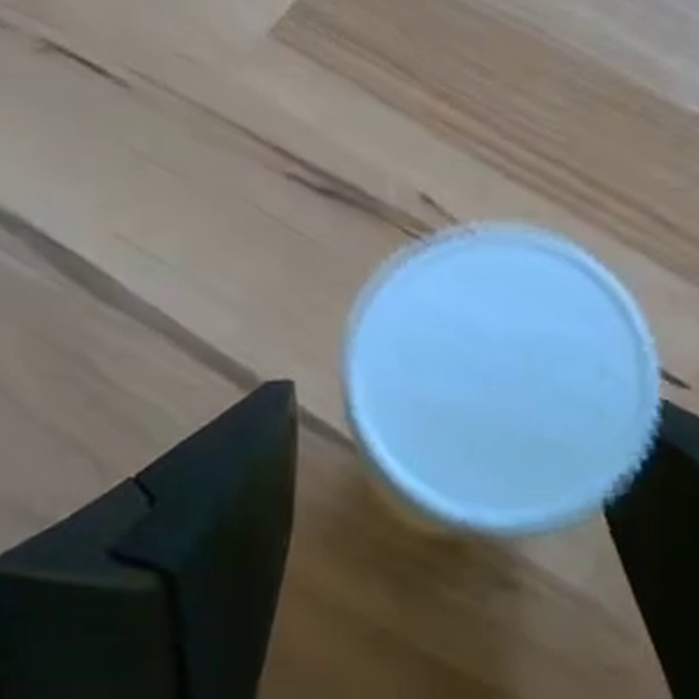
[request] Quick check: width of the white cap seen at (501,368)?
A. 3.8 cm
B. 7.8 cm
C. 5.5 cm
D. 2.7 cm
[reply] D
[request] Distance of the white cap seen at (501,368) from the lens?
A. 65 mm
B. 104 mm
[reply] A
